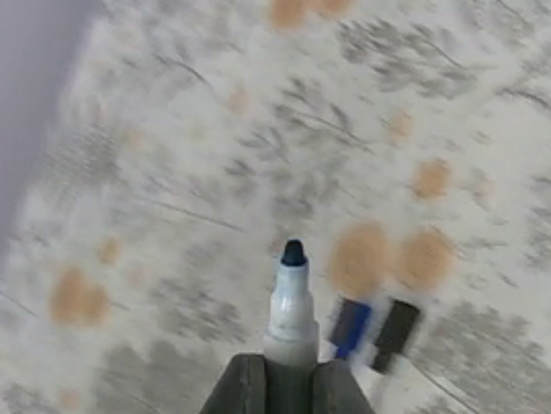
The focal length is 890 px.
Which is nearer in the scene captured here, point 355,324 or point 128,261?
point 355,324

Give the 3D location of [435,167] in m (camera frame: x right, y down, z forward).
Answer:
(0.075, -0.018, 0.417)

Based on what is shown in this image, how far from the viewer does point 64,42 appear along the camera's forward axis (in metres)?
0.77

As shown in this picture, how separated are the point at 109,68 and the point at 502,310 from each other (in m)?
0.41

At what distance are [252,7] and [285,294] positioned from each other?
1.483ft

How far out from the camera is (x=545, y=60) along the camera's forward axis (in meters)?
0.39

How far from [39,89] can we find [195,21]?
216 millimetres

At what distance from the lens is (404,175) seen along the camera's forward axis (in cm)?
43.1

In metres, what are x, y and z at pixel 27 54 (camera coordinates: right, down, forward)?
(-0.206, -0.126, 0.755)

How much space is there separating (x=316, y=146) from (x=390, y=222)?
75 millimetres

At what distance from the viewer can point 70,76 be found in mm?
723

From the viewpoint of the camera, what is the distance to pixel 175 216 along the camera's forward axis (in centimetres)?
56.4

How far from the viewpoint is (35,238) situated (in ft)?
2.29

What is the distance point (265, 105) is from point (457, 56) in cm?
13.8

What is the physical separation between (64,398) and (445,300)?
318 mm

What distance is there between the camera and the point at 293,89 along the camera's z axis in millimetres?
512

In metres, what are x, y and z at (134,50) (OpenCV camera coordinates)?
(-0.103, -0.114, 0.663)

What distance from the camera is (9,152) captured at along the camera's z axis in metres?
0.77

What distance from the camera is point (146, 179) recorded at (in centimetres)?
60.2
